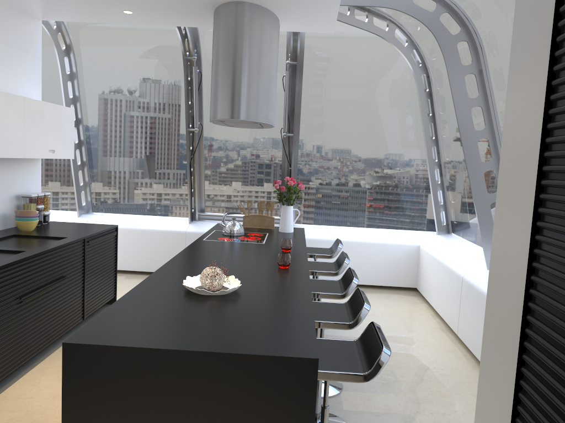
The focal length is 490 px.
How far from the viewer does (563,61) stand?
1.04 m

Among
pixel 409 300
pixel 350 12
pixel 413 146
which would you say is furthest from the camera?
pixel 413 146

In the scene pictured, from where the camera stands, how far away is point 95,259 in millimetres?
4595

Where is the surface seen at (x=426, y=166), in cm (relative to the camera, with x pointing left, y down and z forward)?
(-192, -60, 651)

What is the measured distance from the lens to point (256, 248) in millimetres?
4209

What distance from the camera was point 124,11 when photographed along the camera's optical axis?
4.48 metres

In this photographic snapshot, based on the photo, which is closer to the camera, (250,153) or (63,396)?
(63,396)

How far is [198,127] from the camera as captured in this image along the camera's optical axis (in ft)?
21.1

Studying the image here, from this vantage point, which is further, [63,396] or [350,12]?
[350,12]

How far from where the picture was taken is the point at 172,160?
6632mm

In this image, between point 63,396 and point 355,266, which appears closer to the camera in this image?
point 63,396

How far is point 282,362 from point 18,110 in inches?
132

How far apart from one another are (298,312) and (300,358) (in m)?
0.57

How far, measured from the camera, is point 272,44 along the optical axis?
4.32m

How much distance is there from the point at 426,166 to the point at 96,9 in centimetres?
432

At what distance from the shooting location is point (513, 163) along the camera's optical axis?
1.26 m

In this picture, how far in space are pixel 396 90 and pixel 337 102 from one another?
2.48ft

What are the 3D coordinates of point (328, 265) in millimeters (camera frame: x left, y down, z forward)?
(-394, 465, 4186)

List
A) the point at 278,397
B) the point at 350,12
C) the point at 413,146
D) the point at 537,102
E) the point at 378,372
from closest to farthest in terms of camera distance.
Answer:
1. the point at 537,102
2. the point at 278,397
3. the point at 378,372
4. the point at 350,12
5. the point at 413,146

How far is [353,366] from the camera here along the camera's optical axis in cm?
211

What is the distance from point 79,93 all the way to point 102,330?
5092mm

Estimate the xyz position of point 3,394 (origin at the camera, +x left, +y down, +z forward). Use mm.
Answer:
(1820, 1195, 3186)

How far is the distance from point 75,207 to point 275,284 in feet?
16.2
